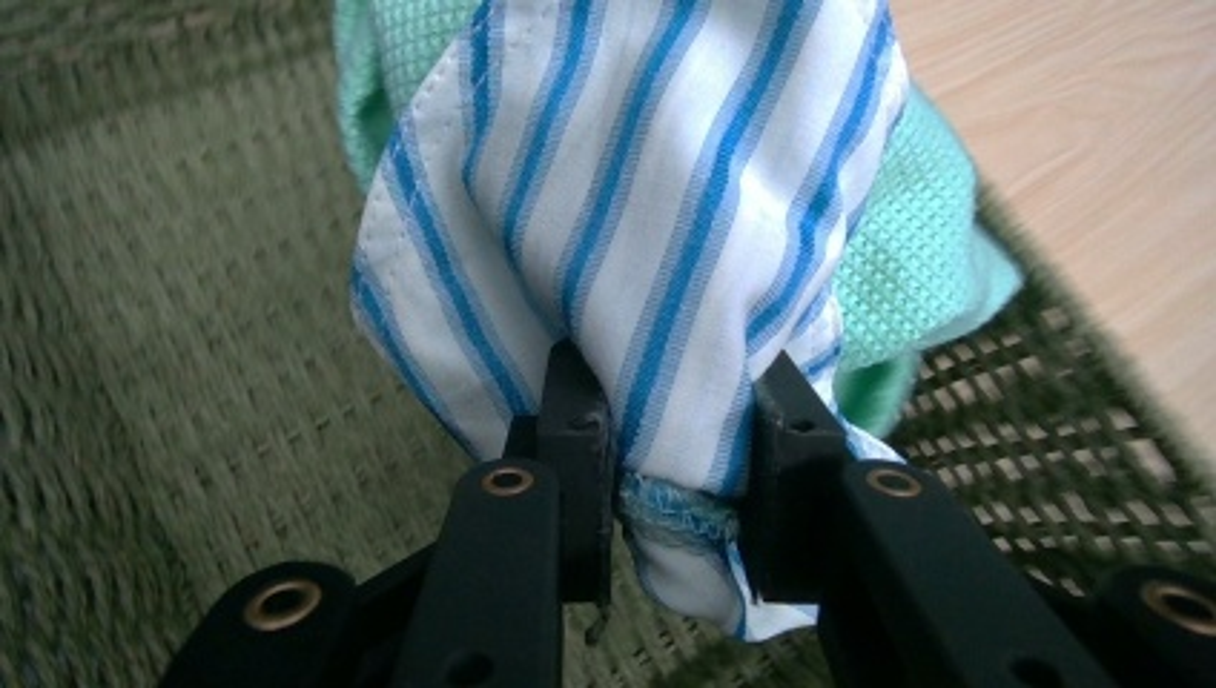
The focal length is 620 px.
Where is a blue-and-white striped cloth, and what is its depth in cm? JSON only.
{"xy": [632, 161], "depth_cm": 8.2}
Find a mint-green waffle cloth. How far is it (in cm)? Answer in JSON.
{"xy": [927, 279], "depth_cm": 10.8}
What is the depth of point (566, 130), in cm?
8.5
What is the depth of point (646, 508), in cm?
8.7
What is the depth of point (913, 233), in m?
0.109
